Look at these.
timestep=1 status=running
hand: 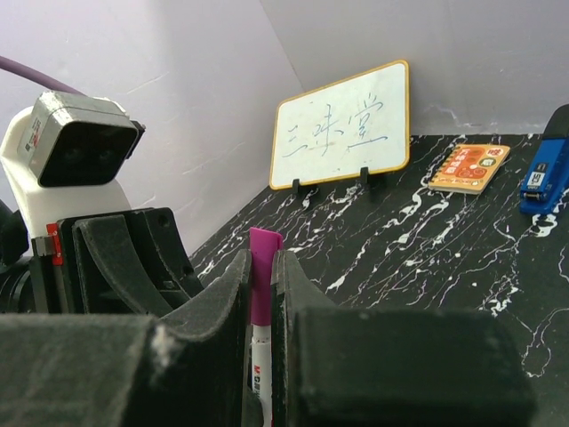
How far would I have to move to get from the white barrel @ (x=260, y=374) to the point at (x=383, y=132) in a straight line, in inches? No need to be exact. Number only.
21
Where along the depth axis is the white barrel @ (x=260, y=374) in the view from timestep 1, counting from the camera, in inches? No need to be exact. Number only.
6
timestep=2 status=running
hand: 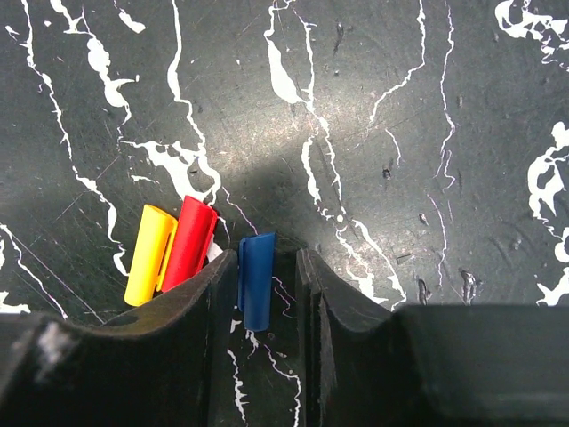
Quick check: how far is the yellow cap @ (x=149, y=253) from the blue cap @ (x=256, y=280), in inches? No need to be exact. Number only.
2
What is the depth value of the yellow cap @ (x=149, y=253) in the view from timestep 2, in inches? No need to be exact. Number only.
6
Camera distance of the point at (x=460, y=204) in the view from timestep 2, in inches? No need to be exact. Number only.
6
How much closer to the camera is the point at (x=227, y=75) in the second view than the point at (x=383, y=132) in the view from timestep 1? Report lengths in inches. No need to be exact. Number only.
18
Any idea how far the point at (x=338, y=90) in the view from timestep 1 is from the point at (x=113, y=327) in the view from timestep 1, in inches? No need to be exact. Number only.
29
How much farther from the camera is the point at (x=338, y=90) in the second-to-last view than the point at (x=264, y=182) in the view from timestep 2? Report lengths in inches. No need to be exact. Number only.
22
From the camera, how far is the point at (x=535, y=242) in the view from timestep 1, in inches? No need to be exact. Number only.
15
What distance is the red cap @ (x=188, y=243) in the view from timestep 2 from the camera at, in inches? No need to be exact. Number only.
6
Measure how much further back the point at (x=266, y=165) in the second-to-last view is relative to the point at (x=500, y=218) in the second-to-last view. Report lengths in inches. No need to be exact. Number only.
17
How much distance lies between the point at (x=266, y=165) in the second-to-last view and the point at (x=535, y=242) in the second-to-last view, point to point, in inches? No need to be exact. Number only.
23
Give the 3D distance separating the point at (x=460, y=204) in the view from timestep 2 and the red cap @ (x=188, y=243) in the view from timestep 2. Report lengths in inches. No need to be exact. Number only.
5
